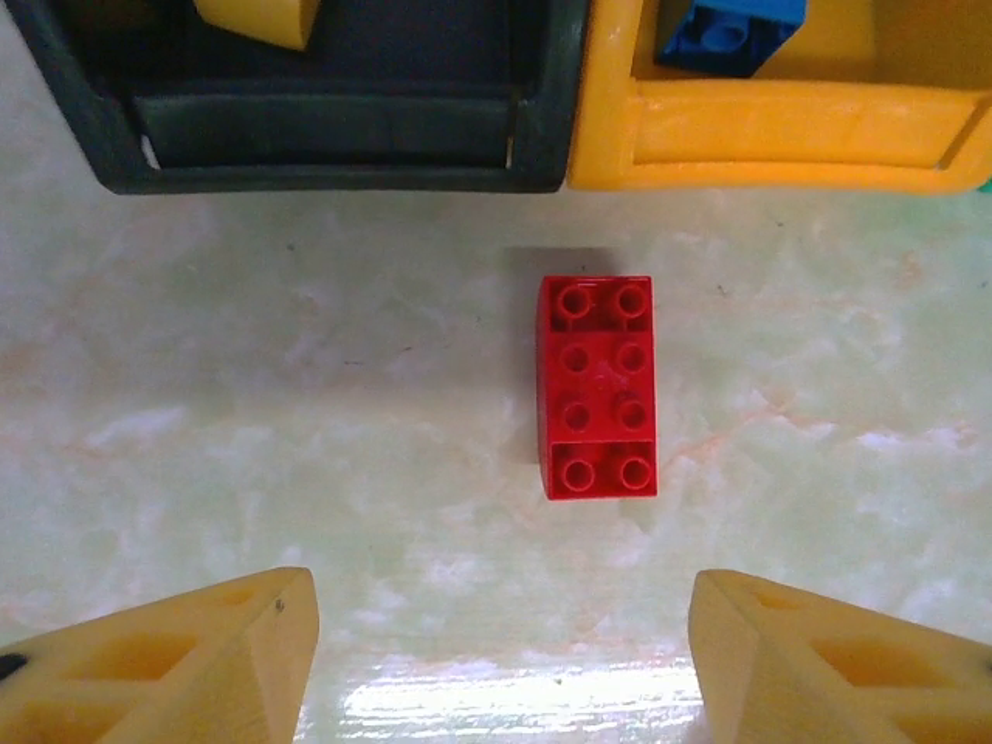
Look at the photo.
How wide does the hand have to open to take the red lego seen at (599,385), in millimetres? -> 34 millimetres
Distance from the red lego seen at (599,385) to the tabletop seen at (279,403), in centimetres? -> 10 centimetres
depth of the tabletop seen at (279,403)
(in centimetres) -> 18 centimetres
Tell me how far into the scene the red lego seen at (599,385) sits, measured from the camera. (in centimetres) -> 17 centimetres
